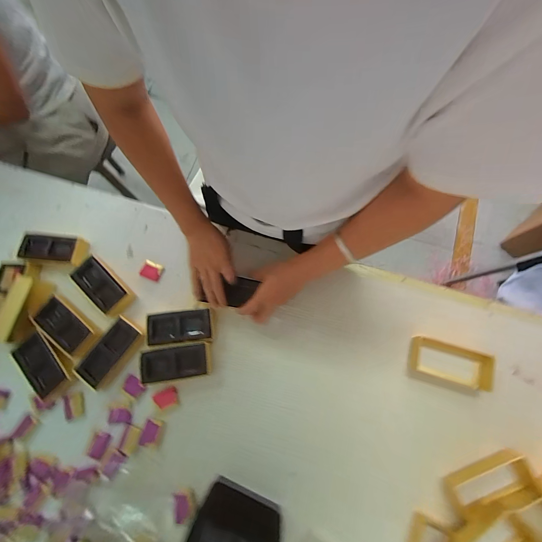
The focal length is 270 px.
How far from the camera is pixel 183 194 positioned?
424 mm

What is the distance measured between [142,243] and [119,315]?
0.489 ft

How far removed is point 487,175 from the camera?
0.722ft

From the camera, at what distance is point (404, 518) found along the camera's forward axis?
398 millimetres

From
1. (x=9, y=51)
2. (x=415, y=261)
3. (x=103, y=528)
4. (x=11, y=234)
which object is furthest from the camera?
(x=415, y=261)

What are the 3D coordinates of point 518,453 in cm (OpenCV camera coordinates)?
(36.2, 26.7, 39.5)

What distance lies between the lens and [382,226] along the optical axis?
326 millimetres

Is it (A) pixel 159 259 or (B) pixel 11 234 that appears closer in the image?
(A) pixel 159 259

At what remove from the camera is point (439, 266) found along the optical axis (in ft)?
4.10

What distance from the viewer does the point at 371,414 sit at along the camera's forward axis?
0.48 metres

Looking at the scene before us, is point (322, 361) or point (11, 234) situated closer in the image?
point (322, 361)

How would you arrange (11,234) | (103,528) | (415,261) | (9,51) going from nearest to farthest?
(103,528)
(9,51)
(11,234)
(415,261)

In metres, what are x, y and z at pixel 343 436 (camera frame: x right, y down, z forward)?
(0.125, 0.286, 0.466)

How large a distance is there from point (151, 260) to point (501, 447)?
0.66m

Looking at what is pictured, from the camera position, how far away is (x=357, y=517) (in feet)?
1.34

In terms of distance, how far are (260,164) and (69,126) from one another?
927 mm

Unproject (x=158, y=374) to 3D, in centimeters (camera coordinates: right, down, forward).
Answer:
(-18.6, 17.0, 44.3)

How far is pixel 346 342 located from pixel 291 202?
0.32 meters

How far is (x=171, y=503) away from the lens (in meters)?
0.40

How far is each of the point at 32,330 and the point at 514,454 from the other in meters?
0.82

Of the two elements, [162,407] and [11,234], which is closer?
[162,407]

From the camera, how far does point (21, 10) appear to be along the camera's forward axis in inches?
26.42

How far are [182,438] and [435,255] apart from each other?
128.0 centimetres
